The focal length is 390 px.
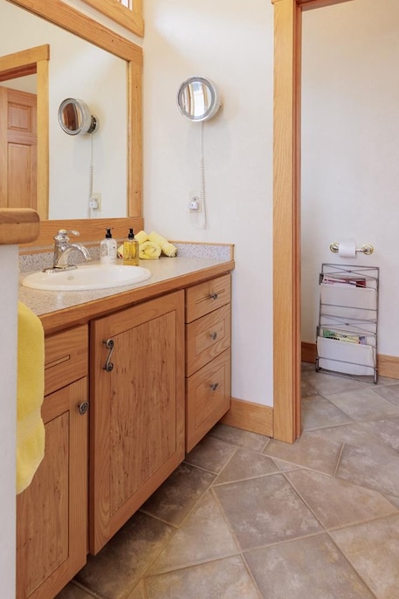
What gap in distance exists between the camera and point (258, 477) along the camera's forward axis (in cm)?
166

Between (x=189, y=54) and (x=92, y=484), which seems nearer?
(x=92, y=484)

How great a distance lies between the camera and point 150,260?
191cm

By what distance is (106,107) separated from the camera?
1869 millimetres

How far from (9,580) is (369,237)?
258 centimetres

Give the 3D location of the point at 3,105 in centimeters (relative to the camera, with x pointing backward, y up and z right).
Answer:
(-138, 74, -74)

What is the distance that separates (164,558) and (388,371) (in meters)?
1.93

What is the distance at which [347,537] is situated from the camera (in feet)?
4.50

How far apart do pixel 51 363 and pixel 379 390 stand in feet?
6.92

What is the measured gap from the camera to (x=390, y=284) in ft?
8.43

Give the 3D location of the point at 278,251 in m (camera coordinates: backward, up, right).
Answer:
(-1.80, 0.23, 0.37)

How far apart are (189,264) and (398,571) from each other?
4.11 feet

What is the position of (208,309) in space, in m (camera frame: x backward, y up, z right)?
(-1.71, -0.03, 0.04)

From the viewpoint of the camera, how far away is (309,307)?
9.35 ft

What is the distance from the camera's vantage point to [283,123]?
168 cm

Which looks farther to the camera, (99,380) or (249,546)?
(249,546)

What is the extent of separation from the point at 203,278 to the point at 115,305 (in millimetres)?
592

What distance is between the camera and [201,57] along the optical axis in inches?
72.8

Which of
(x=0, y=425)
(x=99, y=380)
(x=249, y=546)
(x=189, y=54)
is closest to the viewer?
(x=0, y=425)

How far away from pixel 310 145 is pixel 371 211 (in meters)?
0.63

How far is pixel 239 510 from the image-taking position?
1490mm

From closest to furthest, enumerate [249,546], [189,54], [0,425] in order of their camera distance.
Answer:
[0,425] < [249,546] < [189,54]
